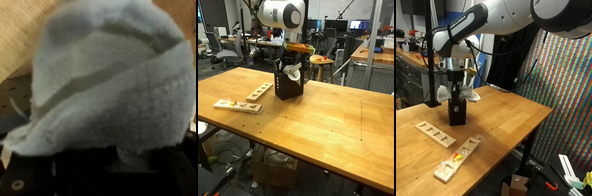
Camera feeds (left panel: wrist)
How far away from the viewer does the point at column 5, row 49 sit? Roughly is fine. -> ~21 centimetres
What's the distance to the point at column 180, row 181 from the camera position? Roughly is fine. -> ~8 centimetres
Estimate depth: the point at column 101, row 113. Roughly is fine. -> ~10 centimetres
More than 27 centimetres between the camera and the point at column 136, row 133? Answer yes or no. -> no
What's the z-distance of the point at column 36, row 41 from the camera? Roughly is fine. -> ~22 centimetres
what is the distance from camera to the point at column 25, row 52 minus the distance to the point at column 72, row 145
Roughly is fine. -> ~12 centimetres
